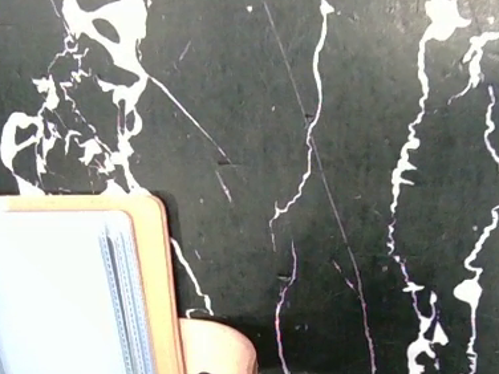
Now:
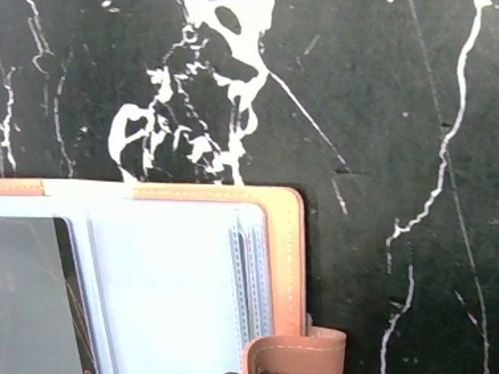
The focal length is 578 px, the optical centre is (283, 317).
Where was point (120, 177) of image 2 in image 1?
[14, 183]
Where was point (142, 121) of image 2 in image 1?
[32, 128]
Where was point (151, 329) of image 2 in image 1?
[59, 327]
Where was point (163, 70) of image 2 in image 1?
[48, 79]
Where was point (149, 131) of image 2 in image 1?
[39, 138]
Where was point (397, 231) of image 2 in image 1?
[277, 212]
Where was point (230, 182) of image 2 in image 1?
[118, 182]
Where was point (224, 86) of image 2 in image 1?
[109, 92]
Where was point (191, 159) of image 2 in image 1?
[83, 161]
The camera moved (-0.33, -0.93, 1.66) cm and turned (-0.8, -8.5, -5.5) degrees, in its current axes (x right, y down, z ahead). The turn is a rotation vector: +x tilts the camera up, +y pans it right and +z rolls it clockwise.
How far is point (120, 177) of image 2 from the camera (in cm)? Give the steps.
Same point in image 1: (14, 183)
Lens distortion: small
With the camera's turn undone = (14, 183) rotated by (0.8, 8.5, 5.5) degrees = (125, 162)
Shift in y = 162 - 177 = -15 px
Pixels from centre = 162 - 317 = -155 px
Depth = (focal length * move down - pixels from centre * move ahead) / shift = (578 * (-0.93) - (-155) * 1.66) / (-15) = (-537.54 - (-257.3)) / (-15) = -280.24 / (-15) = 18.7 cm
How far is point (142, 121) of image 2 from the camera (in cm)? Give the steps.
Same point in image 1: (32, 128)
Lens distortion: small
With the camera's turn undone = (32, 128) rotated by (0.8, 8.5, 5.5) degrees = (146, 110)
Shift in y = 110 - 121 = -11 px
Pixels from centre = 110 - 317 = -207 px
Depth = (focal length * move down - pixels from centre * move ahead) / shift = (578 * (-0.93) - (-207) * 1.66) / (-11) = (-537.54 - (-343.62)) / (-11) = -193.92 / (-11) = 17.6 cm
